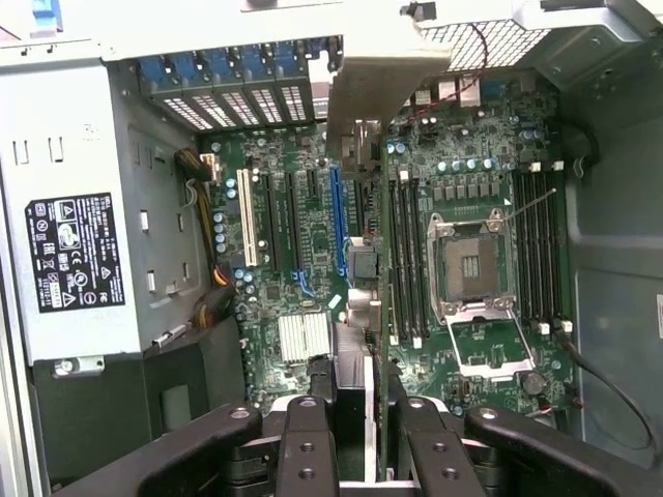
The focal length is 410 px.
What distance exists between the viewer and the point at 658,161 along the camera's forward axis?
25.8cm

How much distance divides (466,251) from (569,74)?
0.16m

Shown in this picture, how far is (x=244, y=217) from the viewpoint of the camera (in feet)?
1.17

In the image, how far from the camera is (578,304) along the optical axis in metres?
0.37

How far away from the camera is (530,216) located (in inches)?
14.39

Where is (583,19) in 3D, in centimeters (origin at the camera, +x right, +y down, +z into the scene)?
(14.6, -13.5, 23.2)

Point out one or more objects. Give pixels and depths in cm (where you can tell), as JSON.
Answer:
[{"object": "gpu", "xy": [368, 93]}, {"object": "motherboard", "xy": [300, 259], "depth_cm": 36.9}, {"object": "CPU socket", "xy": [470, 265], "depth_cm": 37.1}]

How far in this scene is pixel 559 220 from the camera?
0.37m

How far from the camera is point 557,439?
8.9 cm

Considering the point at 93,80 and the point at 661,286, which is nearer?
the point at 93,80

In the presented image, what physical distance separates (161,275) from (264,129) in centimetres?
16.8

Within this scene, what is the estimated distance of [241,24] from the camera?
21.8 centimetres

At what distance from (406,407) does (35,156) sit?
24.0cm

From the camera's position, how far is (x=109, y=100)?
0.23 m

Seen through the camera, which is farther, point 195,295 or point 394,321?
point 394,321

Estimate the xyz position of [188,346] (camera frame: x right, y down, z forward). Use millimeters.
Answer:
(-90, 59, 257)

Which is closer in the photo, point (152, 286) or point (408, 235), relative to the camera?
point (152, 286)

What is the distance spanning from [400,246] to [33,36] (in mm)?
295
